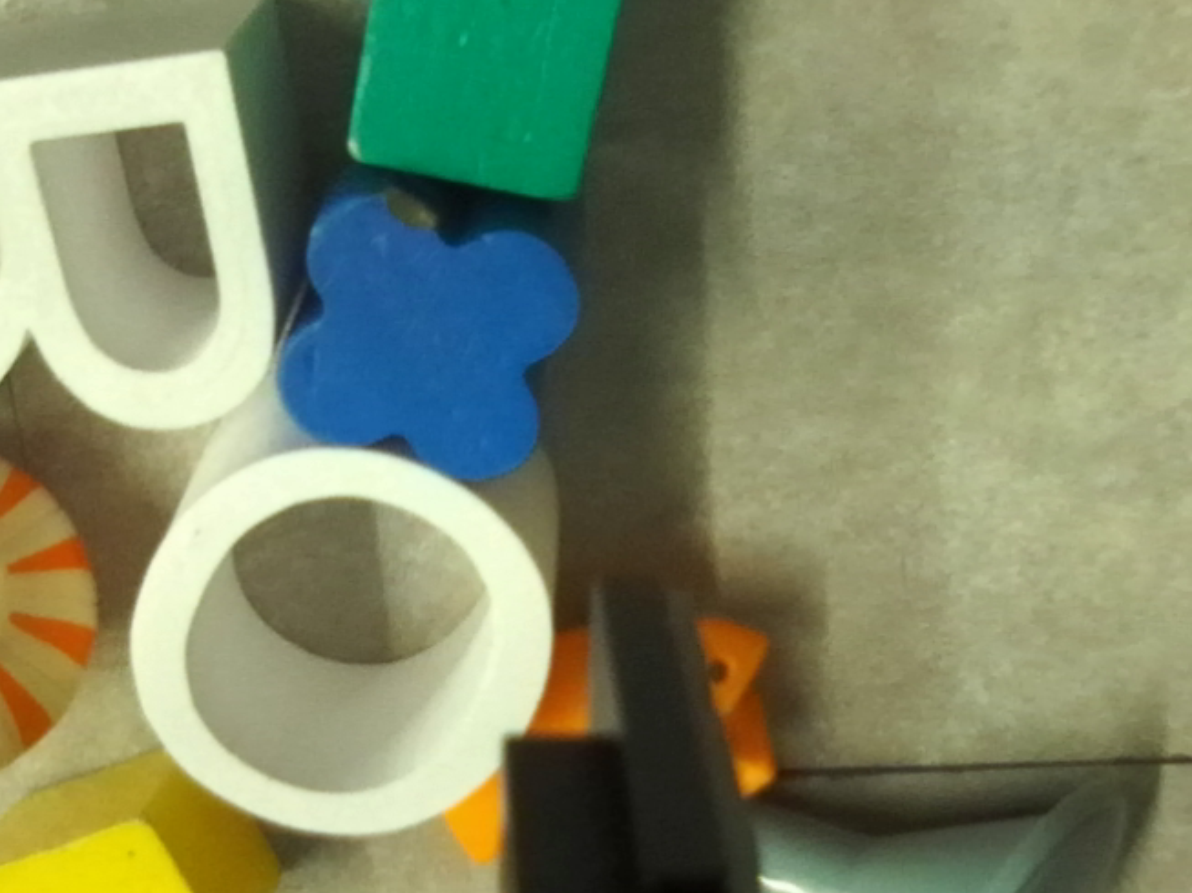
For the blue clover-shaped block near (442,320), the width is 33 mm.
